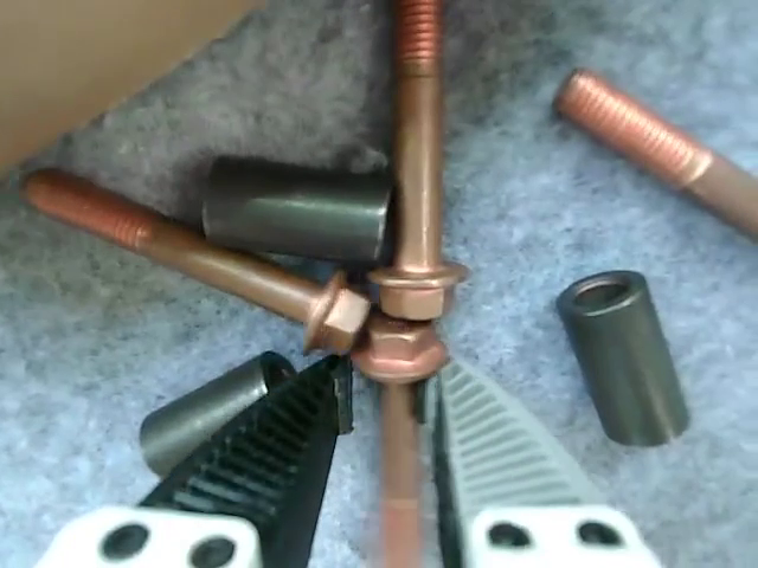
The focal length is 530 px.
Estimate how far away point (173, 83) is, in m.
0.097
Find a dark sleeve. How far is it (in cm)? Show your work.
Location: (297, 212)
Endpoints: (203, 202), (389, 222)
Span in the image = sqrt((389 - 203)^2 + (222 - 202)^2) = 187 px
Physical span ≈ 3.2 cm
Depth = focal length * physical span / span in the image = 530 * 3.2 / 187 = 9.1 cm
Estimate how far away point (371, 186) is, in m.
0.093
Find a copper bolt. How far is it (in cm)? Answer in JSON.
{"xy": [399, 475], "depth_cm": 11.6}
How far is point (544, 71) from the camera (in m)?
0.098
